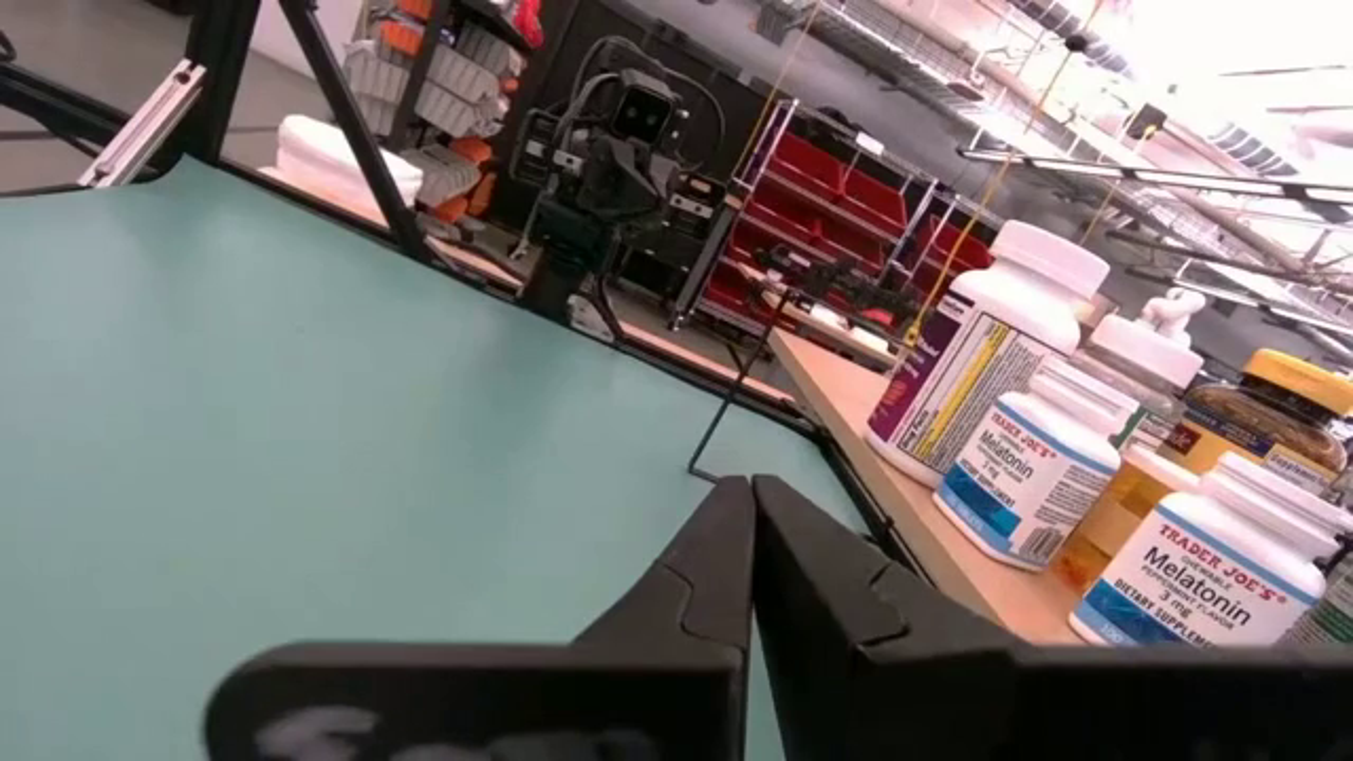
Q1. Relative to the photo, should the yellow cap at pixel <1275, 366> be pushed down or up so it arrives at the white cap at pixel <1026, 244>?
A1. up

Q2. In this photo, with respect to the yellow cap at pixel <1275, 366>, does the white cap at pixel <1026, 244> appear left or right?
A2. left

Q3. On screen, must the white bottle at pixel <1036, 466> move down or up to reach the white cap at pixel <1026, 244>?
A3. up

